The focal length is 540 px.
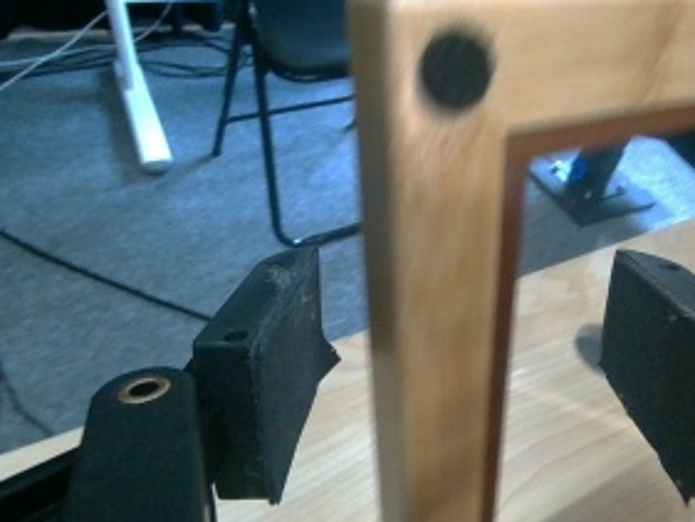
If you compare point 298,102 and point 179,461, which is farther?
point 298,102

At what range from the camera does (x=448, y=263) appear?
0.260 feet

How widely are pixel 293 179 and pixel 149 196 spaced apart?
1.100ft

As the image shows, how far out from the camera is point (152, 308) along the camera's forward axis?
1.09 m

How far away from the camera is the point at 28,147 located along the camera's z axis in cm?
136.6

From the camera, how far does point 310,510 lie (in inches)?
11.45

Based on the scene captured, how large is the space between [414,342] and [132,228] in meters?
1.24

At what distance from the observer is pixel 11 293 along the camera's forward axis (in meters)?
1.09

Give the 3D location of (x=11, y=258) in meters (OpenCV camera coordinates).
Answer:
(-0.660, -0.004, 1.145)

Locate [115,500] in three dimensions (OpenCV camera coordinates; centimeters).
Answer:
(-2.2, 2.3, 5.4)

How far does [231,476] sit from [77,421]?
0.98m

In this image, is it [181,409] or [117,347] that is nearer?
[181,409]

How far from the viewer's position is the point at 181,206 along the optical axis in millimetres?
1282

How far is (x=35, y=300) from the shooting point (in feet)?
3.55

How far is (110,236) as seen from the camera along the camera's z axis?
47.48 inches

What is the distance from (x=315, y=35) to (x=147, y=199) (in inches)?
21.96

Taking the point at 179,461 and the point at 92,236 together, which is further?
the point at 92,236

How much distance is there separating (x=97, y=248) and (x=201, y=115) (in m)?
0.52

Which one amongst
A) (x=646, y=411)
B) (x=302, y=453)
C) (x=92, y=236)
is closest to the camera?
(x=646, y=411)

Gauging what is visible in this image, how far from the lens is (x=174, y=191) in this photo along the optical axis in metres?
1.31

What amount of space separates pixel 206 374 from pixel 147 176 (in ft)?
4.46

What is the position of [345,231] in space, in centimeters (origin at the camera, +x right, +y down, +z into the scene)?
(-0.1, -7.0, 127.7)

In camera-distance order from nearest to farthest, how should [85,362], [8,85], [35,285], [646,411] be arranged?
[646,411] → [85,362] → [35,285] → [8,85]
